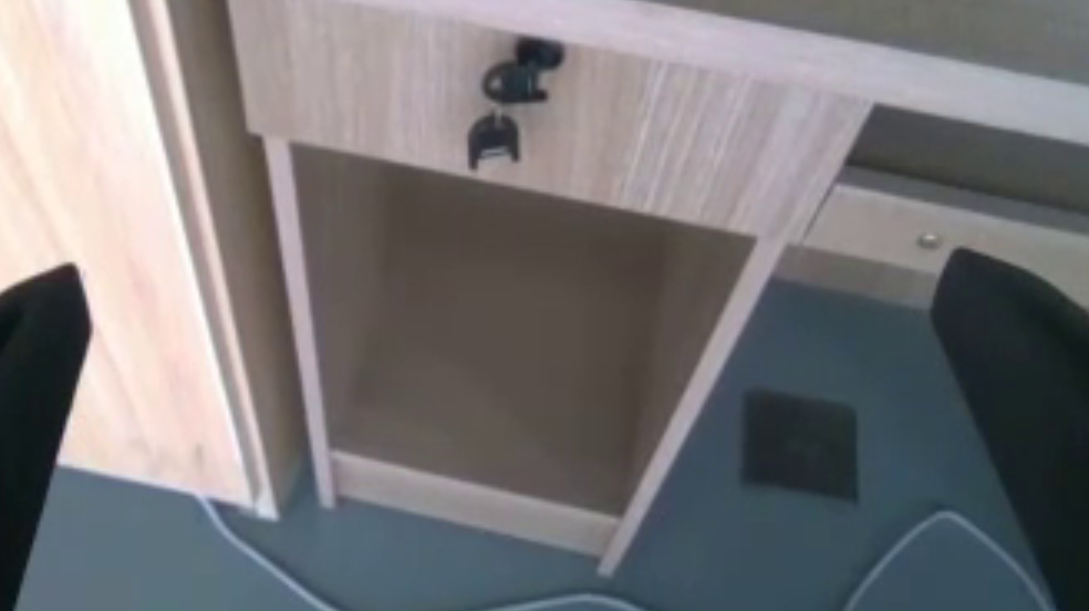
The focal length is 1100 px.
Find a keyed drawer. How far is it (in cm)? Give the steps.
Pixel: (652, 137)
Opposite edges: (241, 52), (830, 172)
Apparent size = √((830 - 241)² + (172 - 52)²) = 601 px
Real size ≈ 28.3 cm
Depth = focal length × real size / apparent size = 1100 × 28.3 / 601 = 51.8 cm
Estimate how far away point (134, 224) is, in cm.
63.4
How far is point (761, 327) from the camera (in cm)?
119.6
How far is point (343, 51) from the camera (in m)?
0.505
